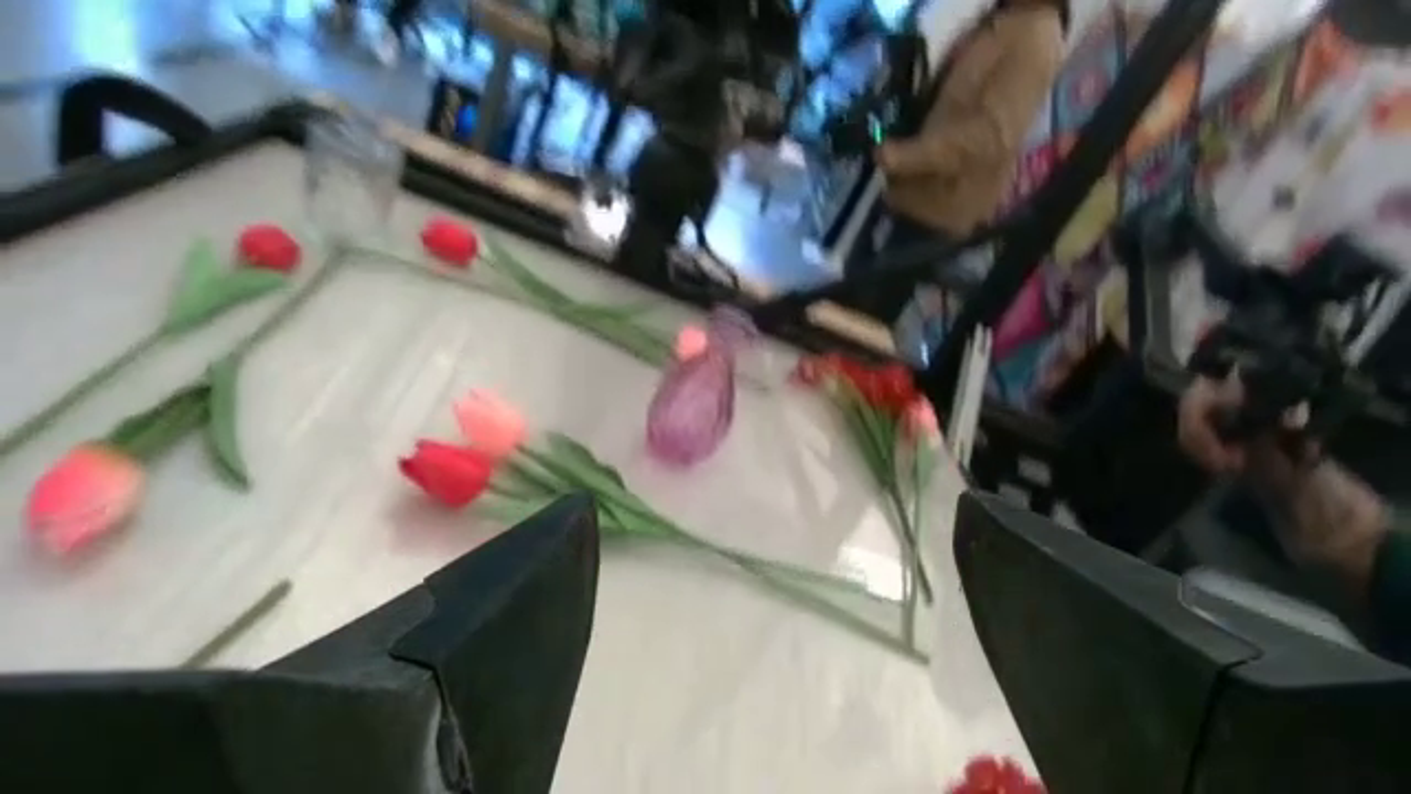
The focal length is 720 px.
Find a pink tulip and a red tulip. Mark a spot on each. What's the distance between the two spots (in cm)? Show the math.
Pink tulip: at (84, 495), depth ~ 27.8 cm
Red tulip: at (448, 470), depth ~ 37.0 cm
Gap across the image ~ 11.0 cm
Depth gap = 37.0 - 27.8 = 9.2 cm
Straight-line distance = sqrt(gap across the image**2 + depth gap**2) = sqrt(11.0**2 + 9.2**2) = 14.3 cm
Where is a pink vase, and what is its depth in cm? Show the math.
Location: (693, 400)
Edges: (666, 462), (740, 314)
Apparent size = sqrt((740 - 666)**2 + (462 - 314)**2) = 165 px
Actual size ~ 11.9 cm
Depth = focal length * actual size / apparent size = 720 * 11.9 / 165 = 51.9 cm
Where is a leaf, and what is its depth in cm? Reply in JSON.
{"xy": [217, 285], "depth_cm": 43.6}
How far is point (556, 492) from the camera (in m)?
0.422
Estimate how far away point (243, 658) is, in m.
0.280
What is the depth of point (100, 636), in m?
0.264
